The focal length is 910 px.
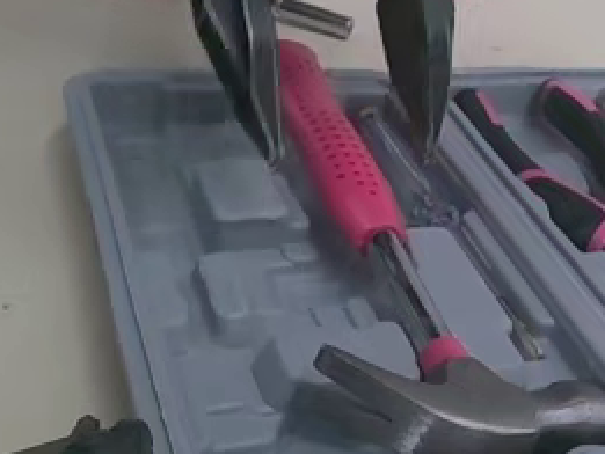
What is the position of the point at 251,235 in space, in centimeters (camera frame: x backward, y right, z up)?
(-25.9, -1.4, -0.3)

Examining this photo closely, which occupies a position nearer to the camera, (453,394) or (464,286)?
(453,394)

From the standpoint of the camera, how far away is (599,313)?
0.24 metres

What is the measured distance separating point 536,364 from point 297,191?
93mm

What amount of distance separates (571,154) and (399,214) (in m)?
0.10

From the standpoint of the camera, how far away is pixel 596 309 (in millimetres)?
243

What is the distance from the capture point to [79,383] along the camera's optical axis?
0.22 m

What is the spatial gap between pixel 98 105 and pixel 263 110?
3.25 inches

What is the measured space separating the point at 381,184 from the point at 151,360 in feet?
0.30

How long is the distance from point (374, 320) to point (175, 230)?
0.06 m

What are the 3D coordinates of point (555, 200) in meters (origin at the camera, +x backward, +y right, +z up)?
(-0.292, 0.081, 0.009)

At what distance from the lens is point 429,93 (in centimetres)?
26.1

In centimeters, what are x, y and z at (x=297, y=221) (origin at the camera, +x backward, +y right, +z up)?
(-26.5, -0.1, 0.1)

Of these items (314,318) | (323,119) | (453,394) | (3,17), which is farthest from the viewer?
(3,17)

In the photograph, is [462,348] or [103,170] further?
[103,170]

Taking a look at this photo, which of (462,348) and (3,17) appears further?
(3,17)

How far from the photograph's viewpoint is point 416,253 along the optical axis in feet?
0.85

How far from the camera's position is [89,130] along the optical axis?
0.28 metres

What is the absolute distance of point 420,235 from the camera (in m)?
0.27

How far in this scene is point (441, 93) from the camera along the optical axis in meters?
0.26

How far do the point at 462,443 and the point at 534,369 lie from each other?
0.04 meters

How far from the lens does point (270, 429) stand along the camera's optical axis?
0.21 meters

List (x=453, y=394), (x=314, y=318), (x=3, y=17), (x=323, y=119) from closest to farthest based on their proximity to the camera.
(x=453, y=394)
(x=314, y=318)
(x=323, y=119)
(x=3, y=17)
